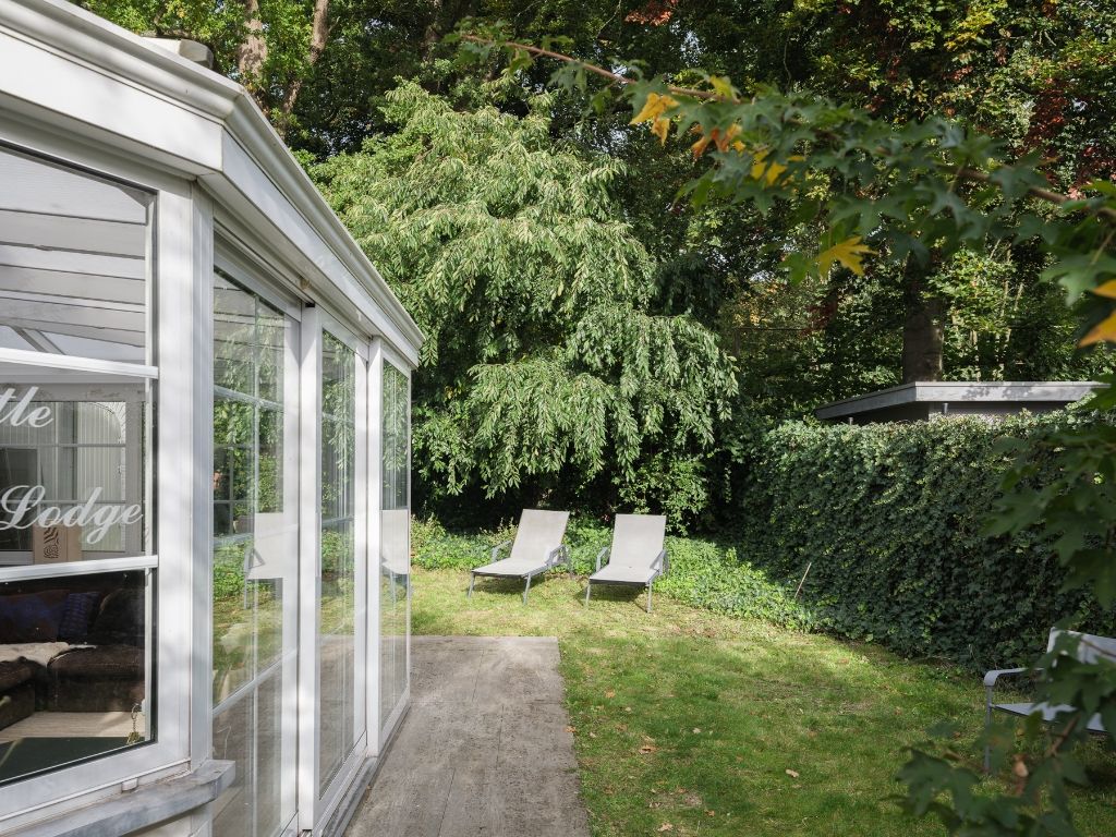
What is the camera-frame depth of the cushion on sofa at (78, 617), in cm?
175.4
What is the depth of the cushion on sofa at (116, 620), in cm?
184.6
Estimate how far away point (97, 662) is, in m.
1.826
